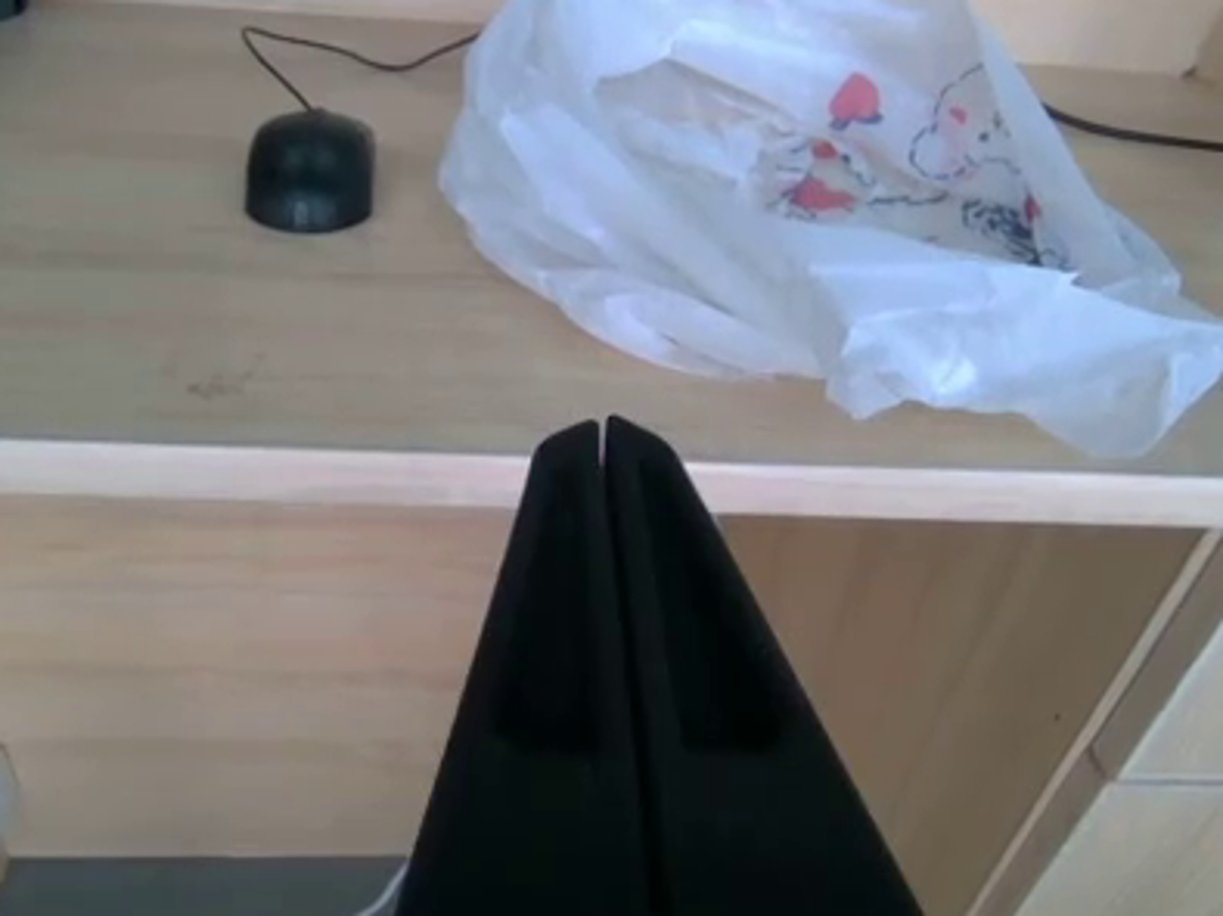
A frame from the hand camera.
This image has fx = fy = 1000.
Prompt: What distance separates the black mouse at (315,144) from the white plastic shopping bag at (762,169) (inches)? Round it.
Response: 9 in.

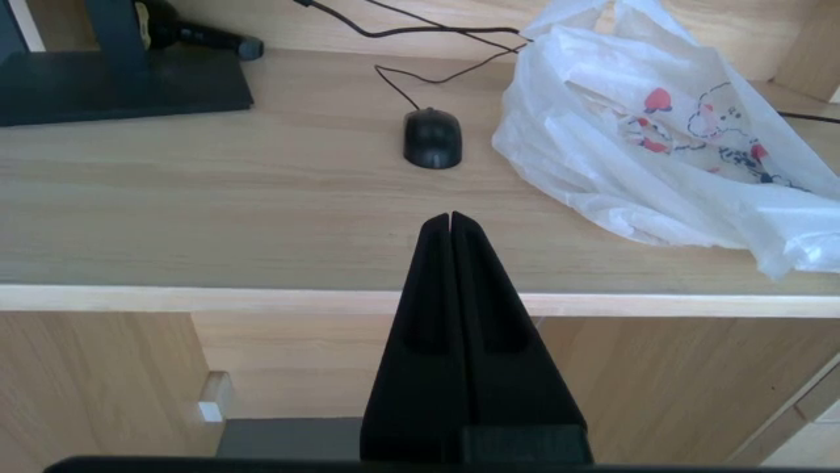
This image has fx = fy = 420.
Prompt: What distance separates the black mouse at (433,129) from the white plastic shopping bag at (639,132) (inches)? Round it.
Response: 10 in.

